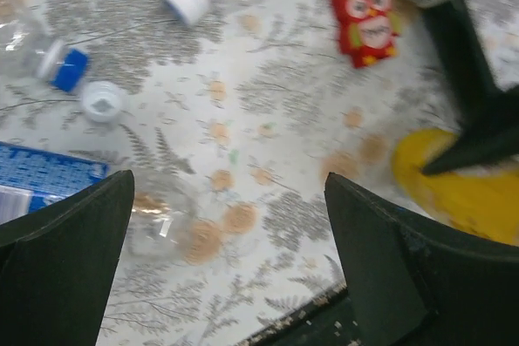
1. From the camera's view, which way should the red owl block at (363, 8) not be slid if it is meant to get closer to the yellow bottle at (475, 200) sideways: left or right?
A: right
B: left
B
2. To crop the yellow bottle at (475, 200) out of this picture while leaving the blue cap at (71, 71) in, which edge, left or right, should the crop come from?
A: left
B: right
B
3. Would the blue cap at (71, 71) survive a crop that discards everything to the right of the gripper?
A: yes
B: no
A
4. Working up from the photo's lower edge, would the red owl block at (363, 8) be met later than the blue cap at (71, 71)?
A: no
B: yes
B
